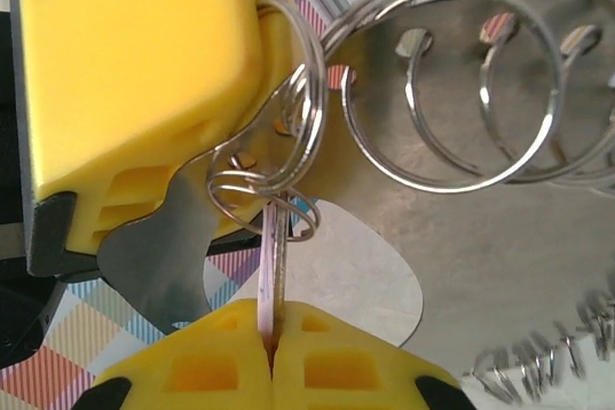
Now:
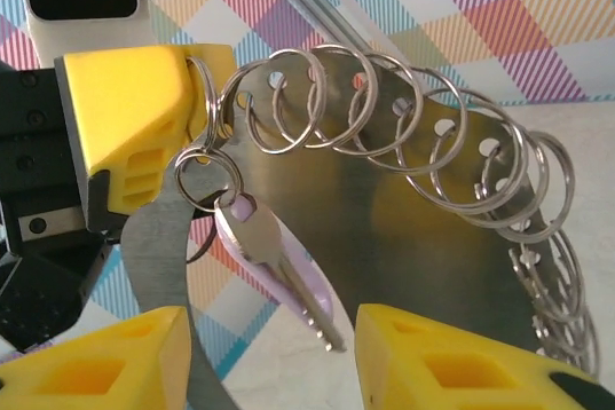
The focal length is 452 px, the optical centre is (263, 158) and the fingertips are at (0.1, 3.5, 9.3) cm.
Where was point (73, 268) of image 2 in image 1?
[29, 294]
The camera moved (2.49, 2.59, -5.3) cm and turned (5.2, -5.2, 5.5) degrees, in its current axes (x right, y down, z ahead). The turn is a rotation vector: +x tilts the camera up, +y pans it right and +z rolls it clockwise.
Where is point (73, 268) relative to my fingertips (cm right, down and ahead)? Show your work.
Same point in image 1: (29, 294)
Lens distortion: small
Without the rotation = (29, 294) rotated by (-5.2, 5.2, -5.5) degrees = (88, 353)
Parallax in y = 353 - 268 = 85 px
Pixels from centre = 353 - 158 = 195 px
Depth = (focal length * move down - pixels from centre * move ahead) / parallax = (452 * 2.59 - 195 * (-5.3)) / 85 = (1170.68 - (-1033.5)) / 85 = 2204.18 / 85 = 25.9 cm
Right of the camera = (x - centre x) * depth / focal length = (73 - 263) * 25.9 / 452 = -10.9 cm
Down from the camera = (y - centre y) * depth / focal length = (268 - 158) * 25.9 / 452 = 6.3 cm
Offset = (right, down, depth) - fingertips = (-10.9, 6.3, 25.9) - (0.1, 3.5, 9.3) = (-11.0, 2.8, 16.6) cm
Would closing now pinch that exact spot? no
